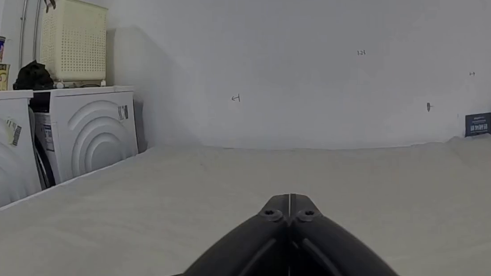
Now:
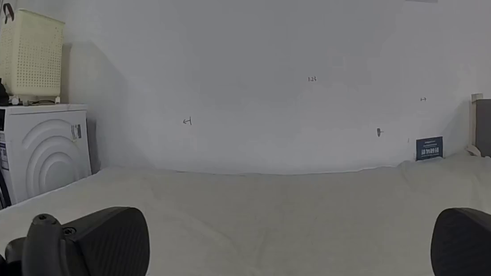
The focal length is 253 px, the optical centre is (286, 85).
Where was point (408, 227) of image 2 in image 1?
[464, 198]
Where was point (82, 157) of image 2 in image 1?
[129, 137]
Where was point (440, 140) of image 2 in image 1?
[488, 116]
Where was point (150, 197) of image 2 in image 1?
[200, 172]
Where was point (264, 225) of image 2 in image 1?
[320, 196]
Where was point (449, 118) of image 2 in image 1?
out of view
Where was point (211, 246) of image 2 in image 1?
hidden
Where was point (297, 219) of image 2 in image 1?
[352, 191]
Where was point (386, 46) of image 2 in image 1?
[434, 19]
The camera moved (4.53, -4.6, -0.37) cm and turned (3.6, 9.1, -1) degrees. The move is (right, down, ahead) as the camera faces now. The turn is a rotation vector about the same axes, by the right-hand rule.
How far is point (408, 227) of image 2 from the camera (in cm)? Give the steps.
Match in image 1: (464, 198)
Lens distortion: too large to triangulate
Depth by eye ~ 55.9 cm
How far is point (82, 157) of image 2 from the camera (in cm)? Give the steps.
Match in image 1: (129, 137)
Lens distortion: too large to triangulate
Depth by eye ~ 104.0 cm
